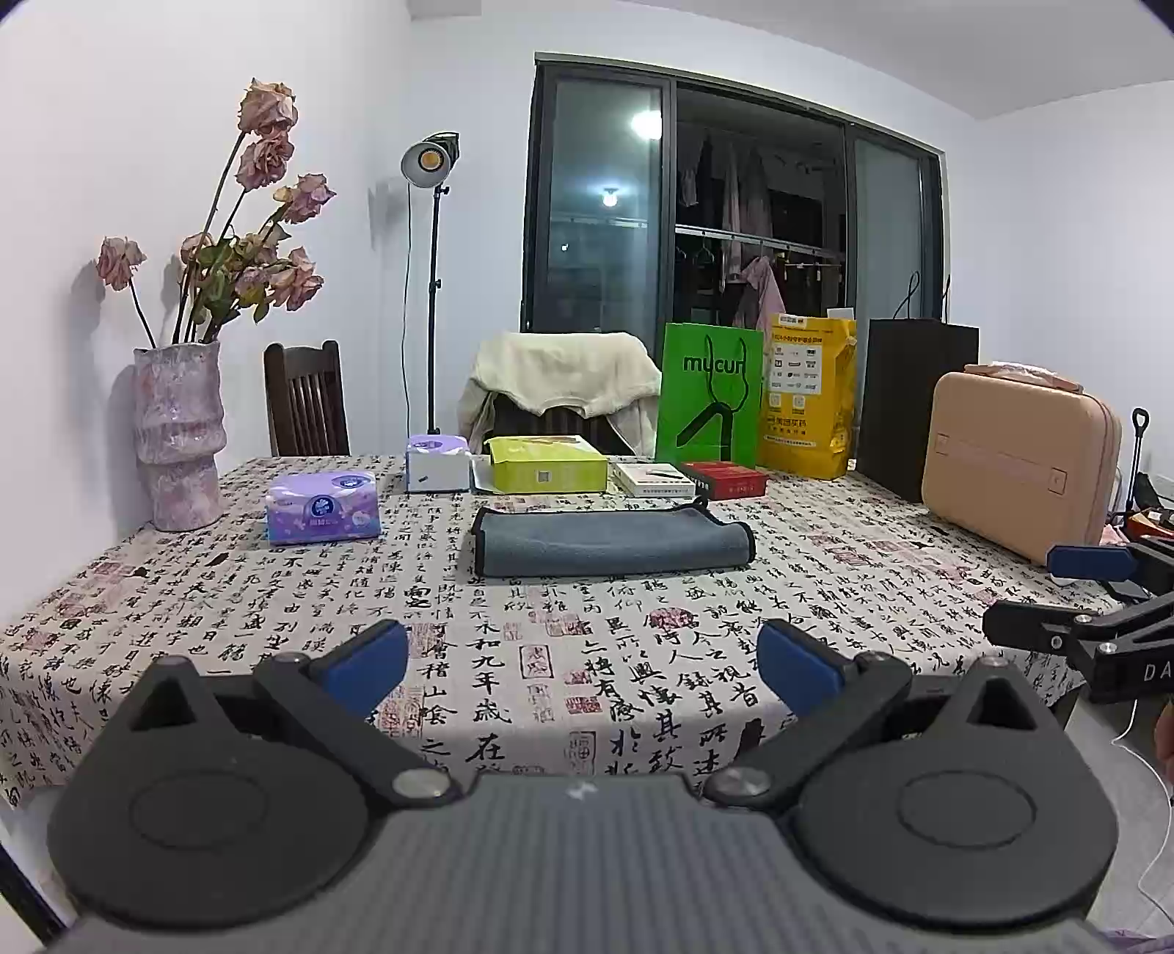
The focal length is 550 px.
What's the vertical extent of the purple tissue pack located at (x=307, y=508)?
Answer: 6.4 cm
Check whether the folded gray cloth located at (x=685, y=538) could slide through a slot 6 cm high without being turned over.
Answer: yes
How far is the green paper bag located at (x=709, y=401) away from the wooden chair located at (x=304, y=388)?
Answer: 95.0 cm
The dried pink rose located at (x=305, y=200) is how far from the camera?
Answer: 60.4 cm
